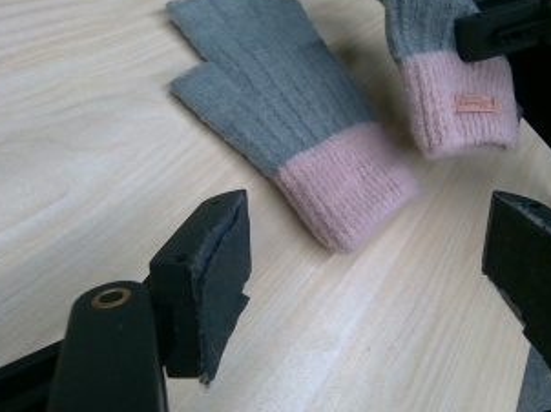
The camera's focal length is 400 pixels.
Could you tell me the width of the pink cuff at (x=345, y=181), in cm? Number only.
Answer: 5.1
